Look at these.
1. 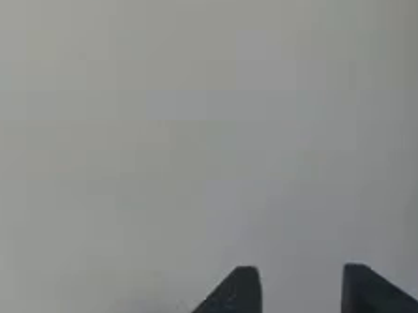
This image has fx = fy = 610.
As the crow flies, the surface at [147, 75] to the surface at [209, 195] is 3 cm.
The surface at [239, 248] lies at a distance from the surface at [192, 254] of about 1 cm.
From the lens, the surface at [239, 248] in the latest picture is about 13 cm away.
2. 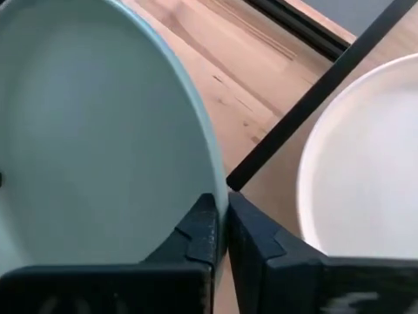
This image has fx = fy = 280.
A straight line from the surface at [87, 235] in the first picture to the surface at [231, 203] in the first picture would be 3 cm long.
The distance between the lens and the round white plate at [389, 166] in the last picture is 19 cm.
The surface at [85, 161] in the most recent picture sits 15 cm from the camera.
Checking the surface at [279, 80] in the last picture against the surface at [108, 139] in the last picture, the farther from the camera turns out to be the surface at [279, 80] in the last picture.
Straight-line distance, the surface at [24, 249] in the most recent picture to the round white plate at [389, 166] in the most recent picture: 24 cm.
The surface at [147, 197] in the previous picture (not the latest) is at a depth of 13 cm.
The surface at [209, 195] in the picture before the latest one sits 13 cm from the camera.
